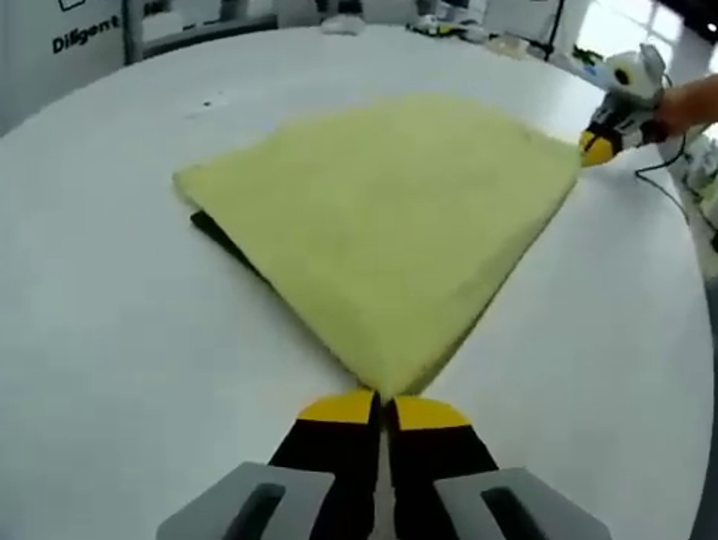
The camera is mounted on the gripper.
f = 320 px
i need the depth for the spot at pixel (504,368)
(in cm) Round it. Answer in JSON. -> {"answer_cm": 14}
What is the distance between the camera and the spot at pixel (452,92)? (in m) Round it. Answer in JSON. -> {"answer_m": 0.41}
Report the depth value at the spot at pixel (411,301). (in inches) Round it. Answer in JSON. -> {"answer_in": 6}
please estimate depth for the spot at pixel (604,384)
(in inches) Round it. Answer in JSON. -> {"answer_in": 5}
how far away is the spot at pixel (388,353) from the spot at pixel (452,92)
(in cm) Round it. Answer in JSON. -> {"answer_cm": 43}
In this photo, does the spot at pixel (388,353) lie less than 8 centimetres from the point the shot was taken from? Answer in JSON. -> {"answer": false}
